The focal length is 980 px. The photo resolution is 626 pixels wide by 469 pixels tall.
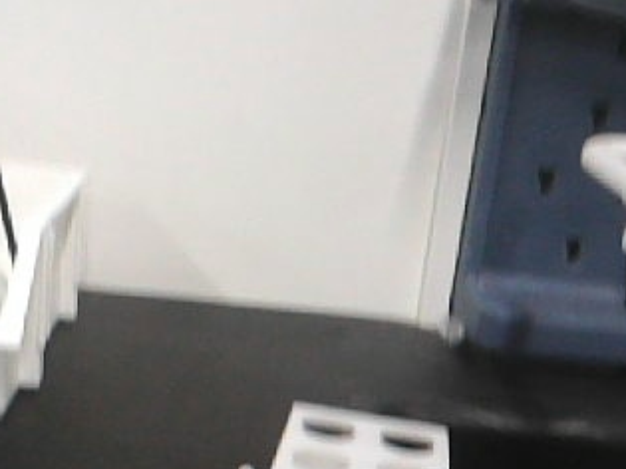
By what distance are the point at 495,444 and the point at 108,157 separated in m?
0.402

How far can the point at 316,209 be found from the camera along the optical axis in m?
0.858

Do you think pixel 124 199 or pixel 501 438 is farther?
pixel 124 199

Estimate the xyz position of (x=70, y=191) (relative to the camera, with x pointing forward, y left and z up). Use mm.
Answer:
(711, 173, 30)

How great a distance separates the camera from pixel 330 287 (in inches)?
34.42

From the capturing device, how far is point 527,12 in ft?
2.597

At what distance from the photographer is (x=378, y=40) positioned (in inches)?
32.49

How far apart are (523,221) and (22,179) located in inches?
16.17

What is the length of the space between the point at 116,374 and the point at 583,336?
14.13 inches

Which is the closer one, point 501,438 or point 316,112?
point 501,438

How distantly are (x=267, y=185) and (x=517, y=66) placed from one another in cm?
23.0

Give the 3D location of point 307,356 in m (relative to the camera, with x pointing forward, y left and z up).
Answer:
(0.761, 0.004, -0.096)

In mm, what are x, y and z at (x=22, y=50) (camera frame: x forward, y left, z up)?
(818, 236, 149)

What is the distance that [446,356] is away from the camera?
2.605 feet

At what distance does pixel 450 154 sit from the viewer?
840 mm

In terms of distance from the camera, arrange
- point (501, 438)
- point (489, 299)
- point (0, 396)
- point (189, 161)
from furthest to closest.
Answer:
1. point (189, 161)
2. point (489, 299)
3. point (501, 438)
4. point (0, 396)

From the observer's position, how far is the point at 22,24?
32.03 inches

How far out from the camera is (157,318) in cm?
80.8

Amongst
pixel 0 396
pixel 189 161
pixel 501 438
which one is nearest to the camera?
pixel 0 396

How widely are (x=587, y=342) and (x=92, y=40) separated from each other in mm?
467

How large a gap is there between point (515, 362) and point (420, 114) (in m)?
0.224

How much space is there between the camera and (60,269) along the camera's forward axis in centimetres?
74.0

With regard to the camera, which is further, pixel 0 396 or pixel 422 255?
pixel 422 255
